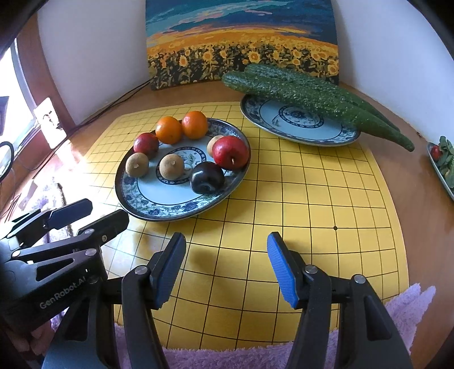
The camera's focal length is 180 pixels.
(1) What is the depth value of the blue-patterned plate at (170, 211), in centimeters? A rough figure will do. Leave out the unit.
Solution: 14
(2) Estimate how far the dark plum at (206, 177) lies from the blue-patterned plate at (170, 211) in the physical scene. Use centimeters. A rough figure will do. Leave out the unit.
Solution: 4
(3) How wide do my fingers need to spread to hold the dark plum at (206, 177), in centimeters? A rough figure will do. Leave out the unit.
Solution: 3
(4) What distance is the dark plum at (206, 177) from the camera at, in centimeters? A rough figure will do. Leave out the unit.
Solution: 14
